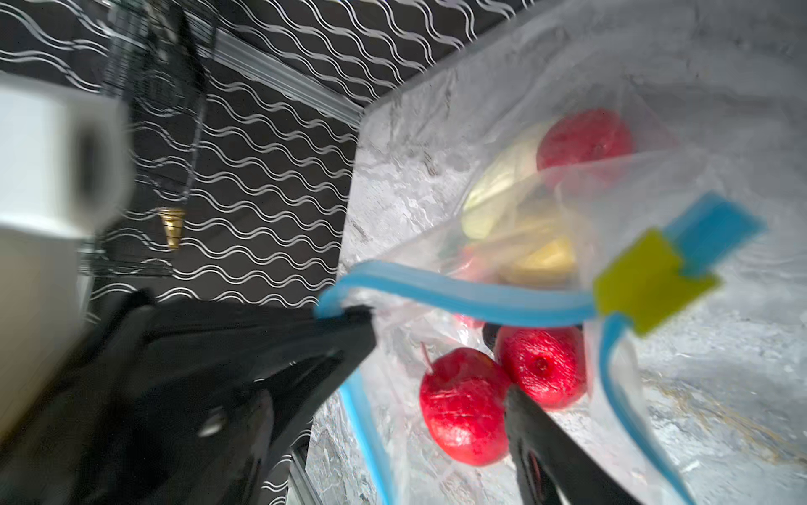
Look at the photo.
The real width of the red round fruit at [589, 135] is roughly 3.9 centimeters.
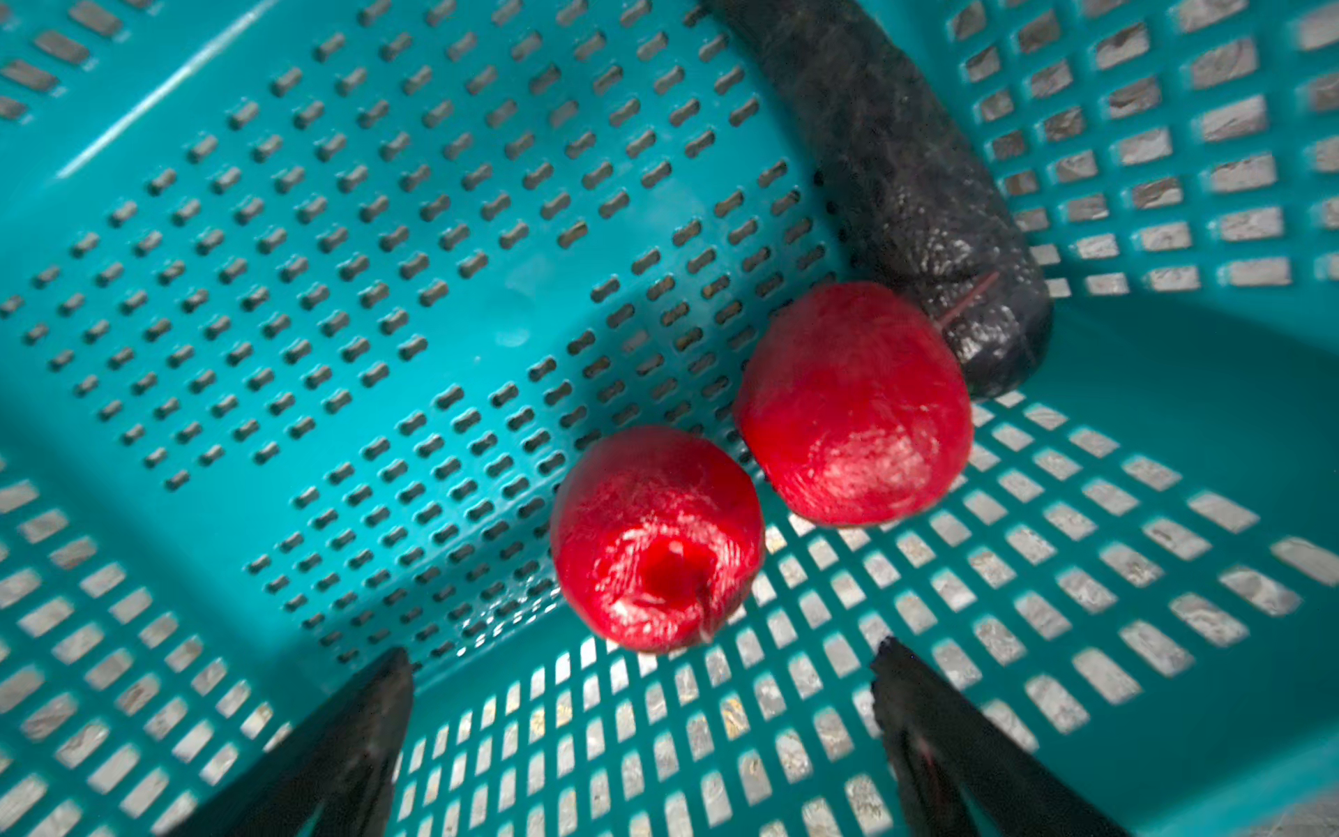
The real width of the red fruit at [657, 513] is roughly 5.7 centimeters.
